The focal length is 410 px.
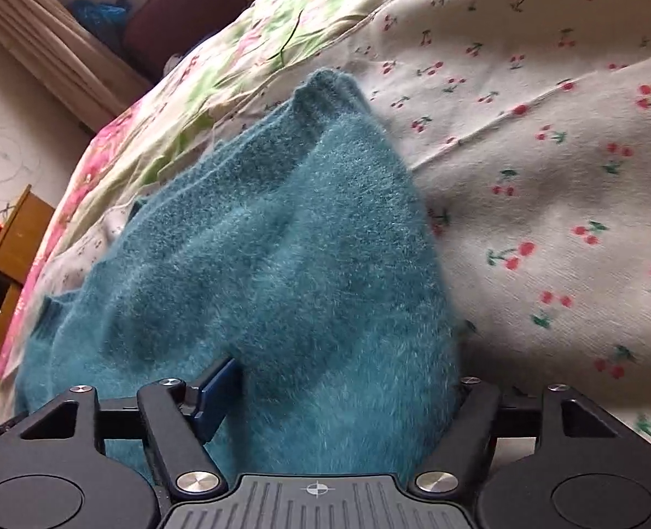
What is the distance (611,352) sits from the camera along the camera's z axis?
0.094 metres

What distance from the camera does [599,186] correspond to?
4.75 inches

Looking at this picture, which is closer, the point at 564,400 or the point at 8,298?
the point at 564,400

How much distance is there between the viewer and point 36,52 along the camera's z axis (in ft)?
5.151

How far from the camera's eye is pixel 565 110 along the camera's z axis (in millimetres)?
141

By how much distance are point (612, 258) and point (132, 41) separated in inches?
89.59

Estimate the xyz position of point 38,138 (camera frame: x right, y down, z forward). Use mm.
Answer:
(-1575, -696, 1758)

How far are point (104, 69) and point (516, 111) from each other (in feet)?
7.296

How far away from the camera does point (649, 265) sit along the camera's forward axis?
0.095 metres

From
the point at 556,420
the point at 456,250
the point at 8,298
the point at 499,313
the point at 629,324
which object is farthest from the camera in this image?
the point at 8,298

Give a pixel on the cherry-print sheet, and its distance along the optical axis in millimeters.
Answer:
[563, 160], 133 millimeters

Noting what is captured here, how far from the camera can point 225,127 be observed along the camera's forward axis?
0.354 m

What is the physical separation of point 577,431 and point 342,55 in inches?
11.82

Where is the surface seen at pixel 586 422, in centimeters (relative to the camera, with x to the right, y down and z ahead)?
(5.6, 3.4, 7.0)

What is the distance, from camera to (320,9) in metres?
0.407

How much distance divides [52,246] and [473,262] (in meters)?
0.993

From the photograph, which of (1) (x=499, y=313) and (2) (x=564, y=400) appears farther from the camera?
(1) (x=499, y=313)

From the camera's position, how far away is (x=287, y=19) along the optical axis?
1.654 ft
